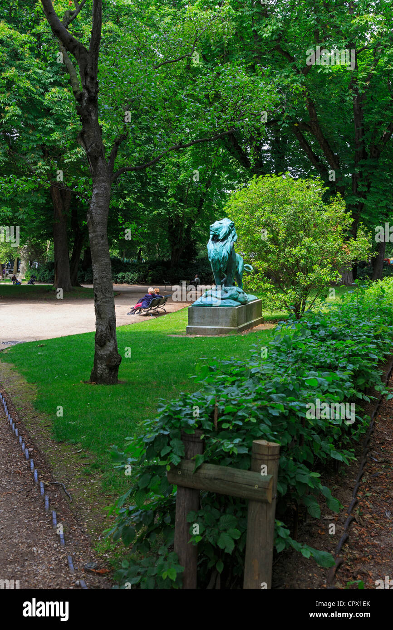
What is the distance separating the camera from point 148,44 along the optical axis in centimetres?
1042

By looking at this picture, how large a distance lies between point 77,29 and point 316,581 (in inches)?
650

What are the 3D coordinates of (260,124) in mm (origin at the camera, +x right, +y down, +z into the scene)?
(1493, -4458, 11055)

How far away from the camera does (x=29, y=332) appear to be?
1567cm

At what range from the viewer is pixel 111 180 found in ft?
28.4

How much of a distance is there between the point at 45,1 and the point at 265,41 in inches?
639

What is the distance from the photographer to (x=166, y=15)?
63.1ft

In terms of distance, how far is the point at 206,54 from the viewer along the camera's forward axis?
2123 cm

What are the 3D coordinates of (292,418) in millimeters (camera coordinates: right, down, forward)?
(635, 686, 3123)

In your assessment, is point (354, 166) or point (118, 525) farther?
point (354, 166)

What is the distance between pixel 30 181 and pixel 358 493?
7.41 m

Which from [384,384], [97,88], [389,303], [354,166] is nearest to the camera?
[384,384]

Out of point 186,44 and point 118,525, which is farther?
point 186,44

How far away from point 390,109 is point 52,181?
16683mm

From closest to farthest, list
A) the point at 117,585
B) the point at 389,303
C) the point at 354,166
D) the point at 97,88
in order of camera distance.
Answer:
the point at 117,585, the point at 97,88, the point at 389,303, the point at 354,166

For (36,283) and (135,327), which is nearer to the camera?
(135,327)

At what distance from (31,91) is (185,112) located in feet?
49.9

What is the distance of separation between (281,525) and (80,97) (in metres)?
7.14

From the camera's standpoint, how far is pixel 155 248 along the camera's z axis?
54.7m

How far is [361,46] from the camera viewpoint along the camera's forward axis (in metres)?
21.0

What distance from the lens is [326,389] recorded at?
11.9 ft

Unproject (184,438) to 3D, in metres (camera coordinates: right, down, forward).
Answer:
(-0.07, 0.74, 2.81)

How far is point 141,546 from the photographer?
300 cm
